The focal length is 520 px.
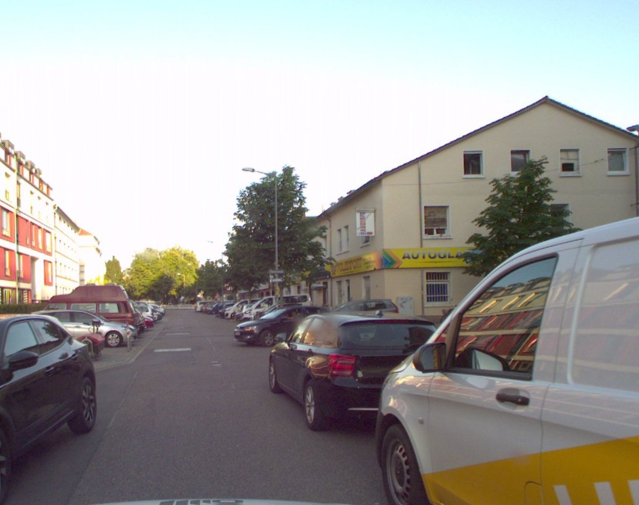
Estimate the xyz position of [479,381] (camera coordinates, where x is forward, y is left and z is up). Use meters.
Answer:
(2.93, -0.79, -0.67)

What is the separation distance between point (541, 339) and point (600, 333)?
0.31 metres

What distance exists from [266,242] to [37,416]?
1053 inches

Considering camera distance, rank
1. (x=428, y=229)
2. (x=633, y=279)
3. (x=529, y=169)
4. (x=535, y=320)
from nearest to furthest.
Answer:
(x=633, y=279) < (x=535, y=320) < (x=529, y=169) < (x=428, y=229)

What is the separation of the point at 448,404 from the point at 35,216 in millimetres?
56124

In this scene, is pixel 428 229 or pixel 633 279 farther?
pixel 428 229

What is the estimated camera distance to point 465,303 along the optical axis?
3.37m

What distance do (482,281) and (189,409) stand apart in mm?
5177

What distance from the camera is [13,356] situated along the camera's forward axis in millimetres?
4211

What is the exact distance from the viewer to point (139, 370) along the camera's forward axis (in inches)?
457

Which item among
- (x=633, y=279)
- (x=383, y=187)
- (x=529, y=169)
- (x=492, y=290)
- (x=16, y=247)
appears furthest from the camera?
(x=16, y=247)

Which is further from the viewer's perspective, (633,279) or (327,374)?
(327,374)

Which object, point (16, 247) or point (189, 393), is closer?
point (189, 393)

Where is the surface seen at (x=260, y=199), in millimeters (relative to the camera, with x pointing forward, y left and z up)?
(32164, 3776, 3177)

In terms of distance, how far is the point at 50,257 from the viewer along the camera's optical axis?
5575 cm

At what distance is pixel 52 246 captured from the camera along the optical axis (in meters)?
56.6

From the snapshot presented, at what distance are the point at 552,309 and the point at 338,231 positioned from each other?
3531 cm

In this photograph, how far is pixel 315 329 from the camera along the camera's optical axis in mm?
7189

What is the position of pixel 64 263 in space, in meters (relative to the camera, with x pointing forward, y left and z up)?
(64.90, 34.30, -1.15)

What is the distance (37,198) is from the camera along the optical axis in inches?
2007

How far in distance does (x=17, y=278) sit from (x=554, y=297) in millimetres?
50178

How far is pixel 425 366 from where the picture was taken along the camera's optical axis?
317 centimetres

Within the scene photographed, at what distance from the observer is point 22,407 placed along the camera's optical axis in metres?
4.03
